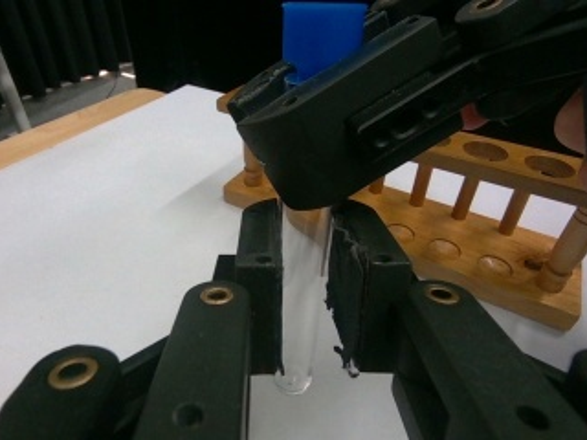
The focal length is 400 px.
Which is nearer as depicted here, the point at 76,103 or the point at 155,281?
the point at 155,281

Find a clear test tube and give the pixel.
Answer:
[301, 303]

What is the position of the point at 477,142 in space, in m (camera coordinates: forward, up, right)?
(0.234, 0.045, 0.105)

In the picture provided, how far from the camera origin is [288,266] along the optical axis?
85mm

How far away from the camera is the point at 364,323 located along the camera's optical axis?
0.08 meters

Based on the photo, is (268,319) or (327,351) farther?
(327,351)

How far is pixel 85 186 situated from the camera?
1.073 ft

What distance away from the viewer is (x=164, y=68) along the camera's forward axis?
134.0 centimetres

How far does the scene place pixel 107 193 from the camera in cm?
31.9

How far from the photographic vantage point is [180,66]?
1.32 m

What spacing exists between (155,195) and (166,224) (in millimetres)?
41

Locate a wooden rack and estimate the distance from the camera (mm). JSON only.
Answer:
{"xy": [468, 241], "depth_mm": 276}

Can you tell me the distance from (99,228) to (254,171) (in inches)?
4.79

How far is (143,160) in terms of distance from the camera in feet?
1.19

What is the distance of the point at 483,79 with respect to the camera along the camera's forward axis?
78mm

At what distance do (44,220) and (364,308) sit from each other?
29.3cm

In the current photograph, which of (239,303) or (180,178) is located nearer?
(239,303)

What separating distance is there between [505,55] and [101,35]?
2.47 m

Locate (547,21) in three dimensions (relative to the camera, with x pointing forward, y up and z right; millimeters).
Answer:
(76, 37, 46)
